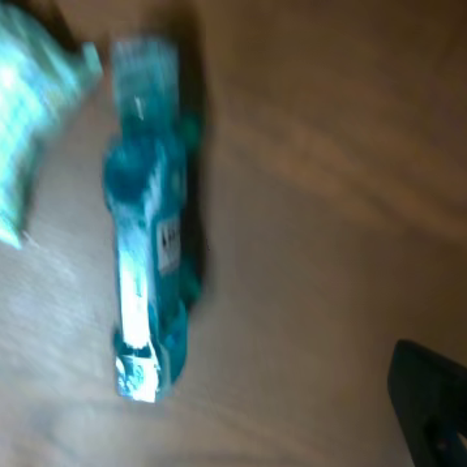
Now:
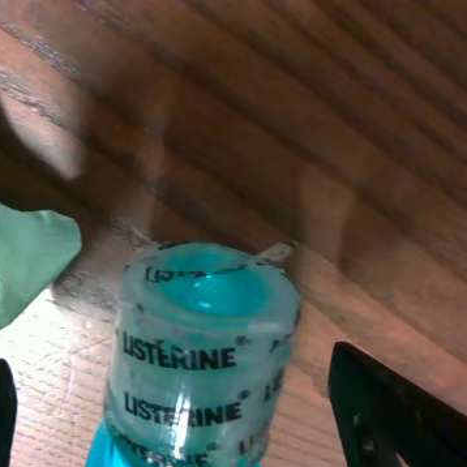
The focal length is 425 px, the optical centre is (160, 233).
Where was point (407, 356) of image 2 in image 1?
[279, 131]
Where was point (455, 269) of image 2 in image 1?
[287, 74]
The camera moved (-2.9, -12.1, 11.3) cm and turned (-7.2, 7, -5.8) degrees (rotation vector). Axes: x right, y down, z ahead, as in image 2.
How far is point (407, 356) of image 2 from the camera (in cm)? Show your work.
In image 1: (279, 131)
Lens distortion: small
With the camera's turn undone = (279, 131) rotated by (7.2, -7, 5.8) degrees = (240, 87)
Disparity in y = 87 - 356 = -269 px
Pixels from centre = 87 - 233 = -146 px
Depth = (focal length * move down - pixels from centre * move ahead) / disparity = (425 * (-12.1) - (-146) * 11.3) / (-269) = (-5142.5 - (-1649.8)) / (-269) = -3492.7 / (-269) = 13.0 cm
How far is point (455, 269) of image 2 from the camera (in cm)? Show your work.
In image 1: (287, 74)
Lens distortion: small
With the camera's turn undone = (287, 74) rotated by (7.2, -7, 5.8) degrees = (256, 28)
Disparity in y = 28 - 269 = -241 px
Pixels from centre = 28 - 233 = -205 px
Depth = (focal length * move down - pixels from centre * move ahead) / disparity = (425 * (-12.1) - (-205) * 11.3) / (-241) = (-5142.5 - (-2316.5)) / (-241) = -2826 / (-241) = 11.7 cm
